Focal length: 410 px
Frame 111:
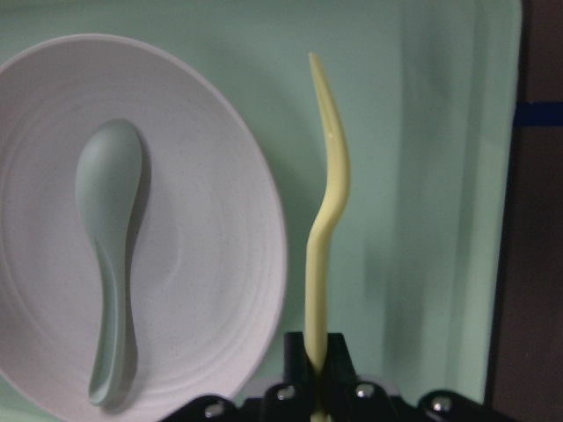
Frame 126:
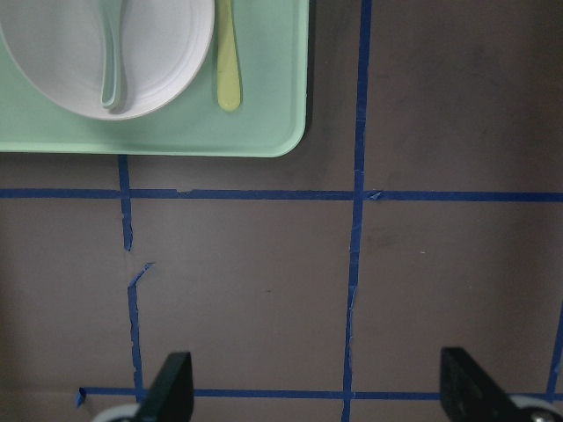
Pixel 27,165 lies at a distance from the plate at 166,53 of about 0.187 m.
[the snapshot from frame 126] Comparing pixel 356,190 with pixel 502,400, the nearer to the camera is pixel 502,400.
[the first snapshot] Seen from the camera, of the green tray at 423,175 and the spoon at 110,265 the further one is the spoon.
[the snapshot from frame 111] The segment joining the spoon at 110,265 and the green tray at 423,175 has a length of 0.159 m.
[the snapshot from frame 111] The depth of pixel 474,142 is 0.170 m.
